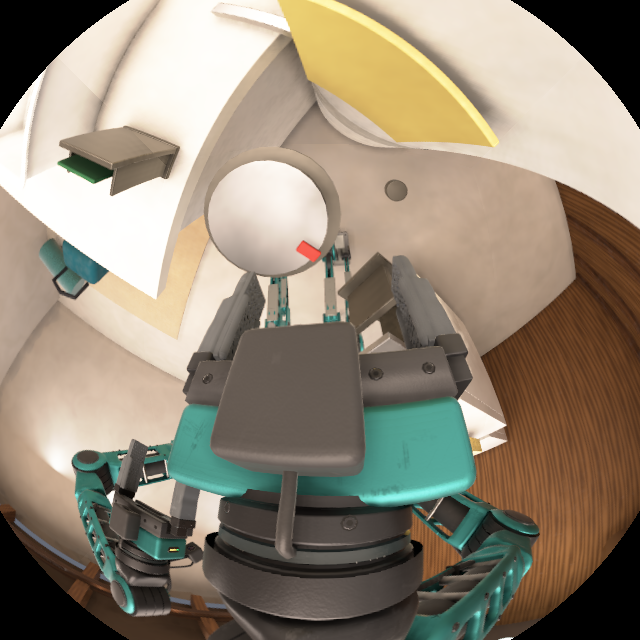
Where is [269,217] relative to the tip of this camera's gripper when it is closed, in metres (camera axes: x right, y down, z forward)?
(-0.061, -0.089, 0.081)

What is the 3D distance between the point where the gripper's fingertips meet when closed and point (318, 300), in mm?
1375

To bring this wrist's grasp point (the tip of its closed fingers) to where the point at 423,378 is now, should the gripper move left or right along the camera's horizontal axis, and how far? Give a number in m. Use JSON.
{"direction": "right", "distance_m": 0.029}

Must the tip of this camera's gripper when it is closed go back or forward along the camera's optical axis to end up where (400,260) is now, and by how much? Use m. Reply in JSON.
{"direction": "back", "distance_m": 0.022}

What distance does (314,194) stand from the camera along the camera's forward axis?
217mm

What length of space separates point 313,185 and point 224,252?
14.3 cm

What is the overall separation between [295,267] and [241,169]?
140 millimetres

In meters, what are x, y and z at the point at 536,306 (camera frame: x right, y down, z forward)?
(2.056, -0.128, 1.424)

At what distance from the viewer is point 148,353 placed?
2137mm

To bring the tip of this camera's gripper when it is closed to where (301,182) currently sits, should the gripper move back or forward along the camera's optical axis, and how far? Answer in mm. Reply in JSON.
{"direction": "forward", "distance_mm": 52}

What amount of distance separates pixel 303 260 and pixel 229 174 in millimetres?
140

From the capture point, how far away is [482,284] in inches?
52.85

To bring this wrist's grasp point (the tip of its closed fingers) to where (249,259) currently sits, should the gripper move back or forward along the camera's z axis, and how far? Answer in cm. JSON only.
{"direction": "forward", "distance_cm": 12.0}

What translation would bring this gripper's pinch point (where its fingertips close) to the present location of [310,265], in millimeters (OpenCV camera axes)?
(-16, -45, 144)

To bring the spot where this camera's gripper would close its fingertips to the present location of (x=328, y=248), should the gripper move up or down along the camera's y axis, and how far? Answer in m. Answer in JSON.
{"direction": "up", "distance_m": 0.064}

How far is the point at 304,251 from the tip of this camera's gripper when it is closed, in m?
0.12

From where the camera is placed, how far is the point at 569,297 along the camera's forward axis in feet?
3.86

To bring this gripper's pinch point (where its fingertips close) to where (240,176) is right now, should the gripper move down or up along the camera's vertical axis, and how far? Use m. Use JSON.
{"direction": "up", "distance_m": 0.129}

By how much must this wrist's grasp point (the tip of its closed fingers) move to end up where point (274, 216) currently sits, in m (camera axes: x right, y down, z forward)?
(-0.055, -0.090, 0.080)

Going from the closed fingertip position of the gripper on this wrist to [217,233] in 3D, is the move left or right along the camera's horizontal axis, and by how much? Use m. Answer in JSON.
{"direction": "left", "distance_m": 0.132}
